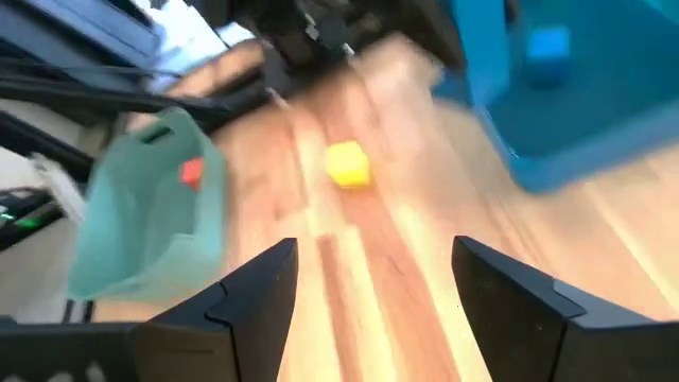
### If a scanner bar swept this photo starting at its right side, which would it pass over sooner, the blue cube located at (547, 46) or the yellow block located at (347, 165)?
the blue cube

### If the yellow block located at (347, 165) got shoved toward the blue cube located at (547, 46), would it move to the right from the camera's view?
yes

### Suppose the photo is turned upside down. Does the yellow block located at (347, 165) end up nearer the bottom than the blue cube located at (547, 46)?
no

